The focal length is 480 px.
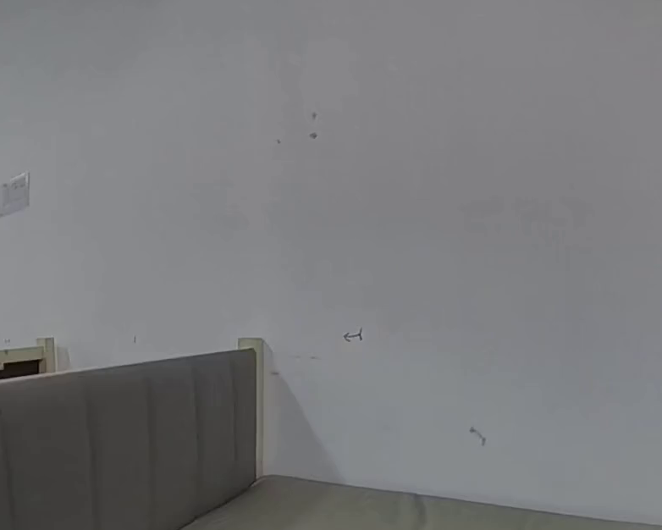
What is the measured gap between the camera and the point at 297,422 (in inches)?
49.90

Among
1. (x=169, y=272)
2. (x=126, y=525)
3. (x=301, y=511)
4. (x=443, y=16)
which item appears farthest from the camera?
(x=169, y=272)

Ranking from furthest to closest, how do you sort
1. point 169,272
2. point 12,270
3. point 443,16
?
point 12,270, point 169,272, point 443,16

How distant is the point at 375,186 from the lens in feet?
4.181

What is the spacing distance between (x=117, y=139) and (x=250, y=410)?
3.436 feet

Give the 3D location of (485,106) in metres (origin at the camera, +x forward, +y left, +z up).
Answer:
(1.207, -0.406, 0.417)

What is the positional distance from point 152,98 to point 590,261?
136.7 centimetres

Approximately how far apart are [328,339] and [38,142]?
1.422 metres

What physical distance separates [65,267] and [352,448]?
120.1cm

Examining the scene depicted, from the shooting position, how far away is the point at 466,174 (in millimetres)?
1208

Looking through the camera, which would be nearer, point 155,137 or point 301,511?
point 301,511

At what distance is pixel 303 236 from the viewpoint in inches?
52.01

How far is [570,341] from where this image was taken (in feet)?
3.575

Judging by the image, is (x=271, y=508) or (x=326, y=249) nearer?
(x=271, y=508)

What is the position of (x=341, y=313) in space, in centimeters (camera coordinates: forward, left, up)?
(126.7, -2.8, -12.5)

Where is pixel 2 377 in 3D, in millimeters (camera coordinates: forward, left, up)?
(1351, 1116, -339)

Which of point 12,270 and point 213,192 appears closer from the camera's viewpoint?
point 213,192

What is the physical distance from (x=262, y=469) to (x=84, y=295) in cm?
89.0

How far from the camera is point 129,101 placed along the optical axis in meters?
1.561

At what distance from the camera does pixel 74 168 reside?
162.0 cm

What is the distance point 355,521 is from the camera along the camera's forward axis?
36.92 inches

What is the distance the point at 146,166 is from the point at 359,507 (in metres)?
1.215

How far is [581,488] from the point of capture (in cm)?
102.5
